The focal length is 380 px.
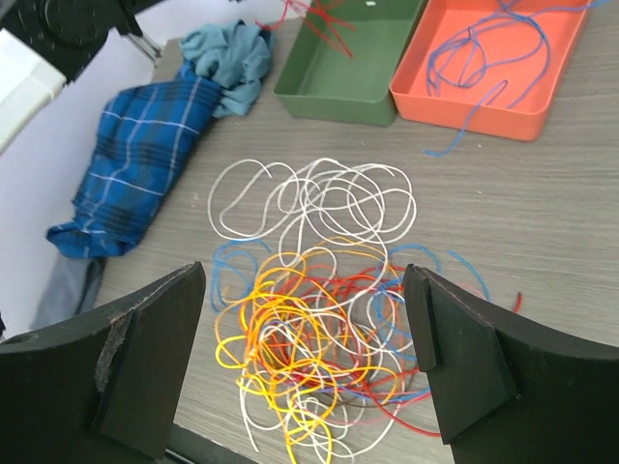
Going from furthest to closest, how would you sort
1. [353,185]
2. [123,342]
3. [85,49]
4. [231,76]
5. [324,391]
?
[231,76] > [353,185] > [324,391] > [85,49] > [123,342]

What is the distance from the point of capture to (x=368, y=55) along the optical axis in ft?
1.94

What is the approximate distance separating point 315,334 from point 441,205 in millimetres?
223

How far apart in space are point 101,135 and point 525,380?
2.599 ft

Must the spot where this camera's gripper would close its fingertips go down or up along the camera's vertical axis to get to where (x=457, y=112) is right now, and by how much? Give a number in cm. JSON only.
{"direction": "up", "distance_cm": 16.1}

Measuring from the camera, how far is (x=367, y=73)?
0.58 meters

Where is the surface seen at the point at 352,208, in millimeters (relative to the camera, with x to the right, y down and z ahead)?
(56, -31, 513)

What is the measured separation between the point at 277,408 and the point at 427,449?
0.17 metres

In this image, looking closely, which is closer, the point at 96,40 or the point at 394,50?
the point at 96,40

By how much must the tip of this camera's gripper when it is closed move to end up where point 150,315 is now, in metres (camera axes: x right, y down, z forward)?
(-0.041, 0.005, -0.048)

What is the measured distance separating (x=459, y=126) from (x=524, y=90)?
0.09m

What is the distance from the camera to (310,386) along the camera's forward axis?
44.5cm

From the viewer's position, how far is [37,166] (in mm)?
699

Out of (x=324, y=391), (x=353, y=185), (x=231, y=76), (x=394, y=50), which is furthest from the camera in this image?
(x=231, y=76)

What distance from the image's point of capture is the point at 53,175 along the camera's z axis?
725mm

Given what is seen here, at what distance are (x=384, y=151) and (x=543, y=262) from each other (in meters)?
0.24

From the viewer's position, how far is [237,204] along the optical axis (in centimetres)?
59.8

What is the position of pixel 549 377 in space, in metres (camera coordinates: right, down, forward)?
(0.040, 0.024, 0.062)

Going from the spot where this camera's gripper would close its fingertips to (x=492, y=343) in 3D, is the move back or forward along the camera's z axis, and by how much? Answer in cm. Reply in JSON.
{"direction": "back", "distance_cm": 6.7}

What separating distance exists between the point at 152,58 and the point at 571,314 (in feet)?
3.08

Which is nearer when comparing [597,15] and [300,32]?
[597,15]

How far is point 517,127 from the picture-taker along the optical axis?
428mm

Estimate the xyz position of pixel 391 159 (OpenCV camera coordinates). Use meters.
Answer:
(0.109, -0.099, 0.515)

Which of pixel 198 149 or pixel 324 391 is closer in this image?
pixel 324 391

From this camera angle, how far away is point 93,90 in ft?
2.54

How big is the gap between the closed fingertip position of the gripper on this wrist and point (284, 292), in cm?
36.8

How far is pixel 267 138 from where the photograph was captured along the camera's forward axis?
61.8 cm
